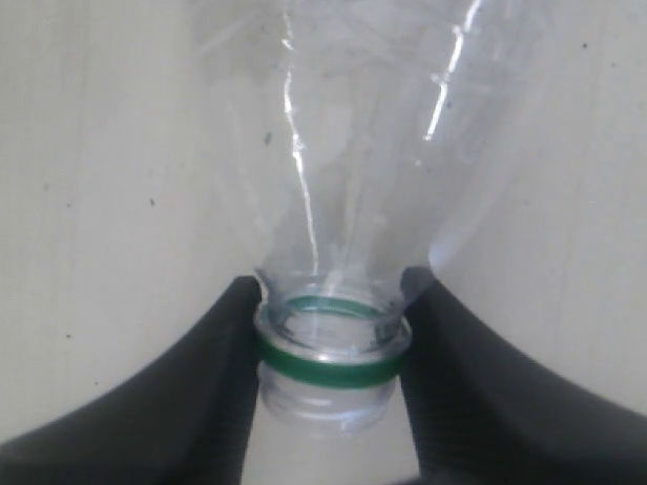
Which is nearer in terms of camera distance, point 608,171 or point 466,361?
point 466,361

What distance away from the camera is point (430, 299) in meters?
0.105

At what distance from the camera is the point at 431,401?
99 mm

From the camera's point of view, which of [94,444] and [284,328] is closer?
[94,444]

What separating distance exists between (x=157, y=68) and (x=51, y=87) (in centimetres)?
3.5

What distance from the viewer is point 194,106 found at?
0.142 m

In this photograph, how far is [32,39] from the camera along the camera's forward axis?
0.151 m

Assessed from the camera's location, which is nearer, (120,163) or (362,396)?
(362,396)

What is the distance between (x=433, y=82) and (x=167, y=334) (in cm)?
10.6

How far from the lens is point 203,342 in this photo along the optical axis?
92 millimetres

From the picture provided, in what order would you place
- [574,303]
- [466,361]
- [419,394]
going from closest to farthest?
1. [466,361]
2. [419,394]
3. [574,303]

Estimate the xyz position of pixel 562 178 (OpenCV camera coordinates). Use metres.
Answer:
(0.056, -0.015, 0.122)

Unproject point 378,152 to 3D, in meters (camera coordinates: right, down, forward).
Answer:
(0.014, -0.023, 0.130)

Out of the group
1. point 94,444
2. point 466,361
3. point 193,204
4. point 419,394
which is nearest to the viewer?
point 94,444

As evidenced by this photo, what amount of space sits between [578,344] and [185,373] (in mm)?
97

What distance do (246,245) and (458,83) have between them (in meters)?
0.071

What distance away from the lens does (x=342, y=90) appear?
128 millimetres

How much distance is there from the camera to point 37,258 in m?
0.167

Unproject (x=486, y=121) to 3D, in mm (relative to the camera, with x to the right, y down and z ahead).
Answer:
(39, -29, 123)

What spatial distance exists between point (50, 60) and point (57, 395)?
10.7 centimetres

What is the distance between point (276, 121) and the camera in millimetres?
135

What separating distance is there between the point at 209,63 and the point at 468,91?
0.068m

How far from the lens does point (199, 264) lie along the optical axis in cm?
15.2
